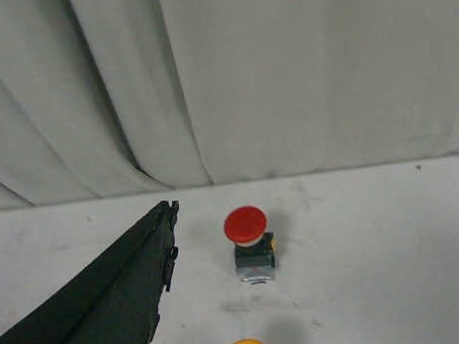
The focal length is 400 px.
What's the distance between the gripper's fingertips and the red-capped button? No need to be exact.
My estimate: 255 mm.
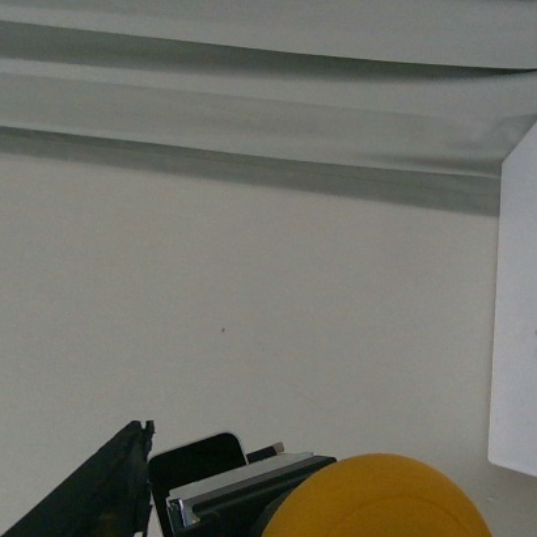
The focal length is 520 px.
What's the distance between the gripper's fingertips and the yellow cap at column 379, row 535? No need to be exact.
My estimate: 28 mm.
